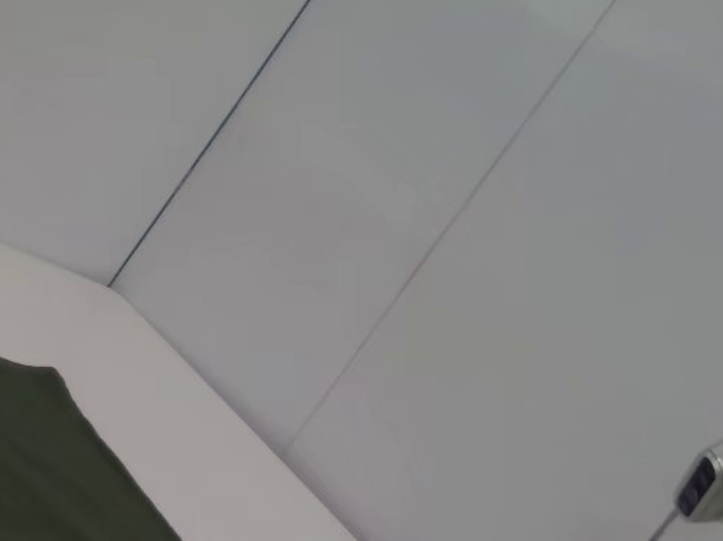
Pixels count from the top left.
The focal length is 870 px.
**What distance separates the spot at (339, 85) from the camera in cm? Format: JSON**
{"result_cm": 114.1}

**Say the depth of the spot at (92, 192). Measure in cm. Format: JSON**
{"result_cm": 111.9}

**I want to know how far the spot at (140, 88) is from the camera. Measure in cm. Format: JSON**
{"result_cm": 108.8}

